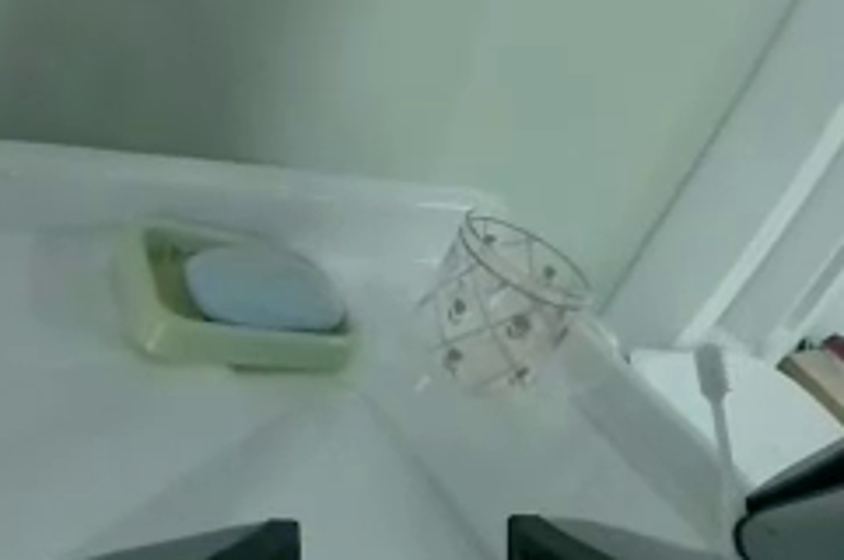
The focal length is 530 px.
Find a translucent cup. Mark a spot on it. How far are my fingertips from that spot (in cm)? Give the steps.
Where the fingertips would meet: at (436, 506), depth ≈ 11.0 cm
Translucent cup: at (506, 299), depth ≈ 29.2 cm
Forward = object depth − fingertip depth = 29.2 − 11.0 = 18.2 cm
Right of the fingertips ≈ 5.1 cm
Down from the fingertips ≈ -3.4 cm
Total distance = √(forward² + right² + down²) = √(18.2² + 5.1² + (-3.4)²) = 19.2 cm
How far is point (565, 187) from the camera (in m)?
0.737
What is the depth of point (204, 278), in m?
0.243
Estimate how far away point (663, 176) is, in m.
0.890
